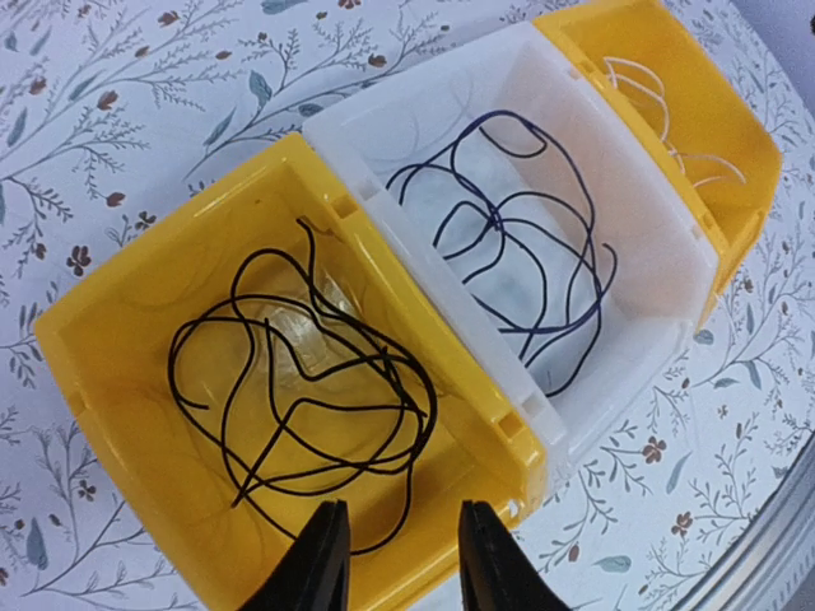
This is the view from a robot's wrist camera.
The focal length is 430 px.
Query: If air were blown at the yellow bin seen at x=106, y=336 from the photo's middle outward, which way would the yellow bin seen at x=106, y=336 be pushed, right or left?
Result: Left.
Query: If only the left half of the picture were blacked out, would the yellow bin seen at x=106, y=336 be mostly blacked out too?
Result: Yes.
